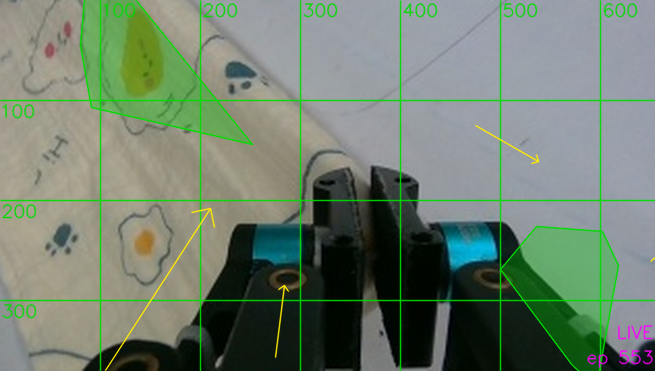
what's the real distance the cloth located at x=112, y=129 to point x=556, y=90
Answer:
201mm.
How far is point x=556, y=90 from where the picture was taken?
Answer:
182mm.
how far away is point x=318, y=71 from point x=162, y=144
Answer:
79mm.
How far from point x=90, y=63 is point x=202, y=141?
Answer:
100mm.
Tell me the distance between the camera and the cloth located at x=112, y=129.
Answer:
219mm.
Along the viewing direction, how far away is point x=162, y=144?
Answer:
204mm.
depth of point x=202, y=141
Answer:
194mm.
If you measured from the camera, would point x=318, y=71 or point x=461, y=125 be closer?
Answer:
Point x=461, y=125.
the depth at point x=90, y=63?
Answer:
241mm.
